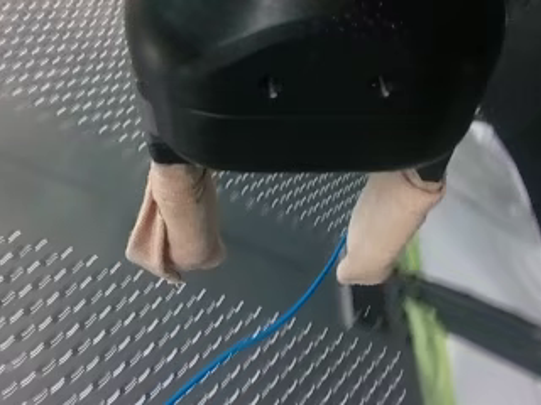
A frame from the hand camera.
Q1. How far does the camera sit from the surface at (122, 360)? Round it. Reply in plain English.
A1. Roughly 38 centimeters.

Q2. depth check: the surface at (220, 353) vs the surface at (509, 152), which is farther
Reply in plain English.
A2. the surface at (509, 152)

Q3. What's the extra depth of the surface at (501, 313) beyond the surface at (337, 302)? Round it. Reply in plain English.
A3. About 18 centimeters further away.

Q4. What distance separates the surface at (337, 302) from the surface at (509, 152)? Round it. Reply in plain English.
A4. I get 70 centimeters.

Q5. Quick one: the surface at (338, 311) or the surface at (526, 274), which is farther out from the camera? Reply in plain English.
A5. The surface at (526, 274) is the more distant one.

Q6. Please determine how far apart the surface at (338, 311) and the surface at (220, 353) are. Round it. Reply in plain English.
A6. Looks like 16 centimeters.

Q7. How far would I have to move to get from the surface at (501, 313) to the surface at (122, 360) in a straight line? Round it. Reply in plain English.
A7. About 56 centimeters apart.

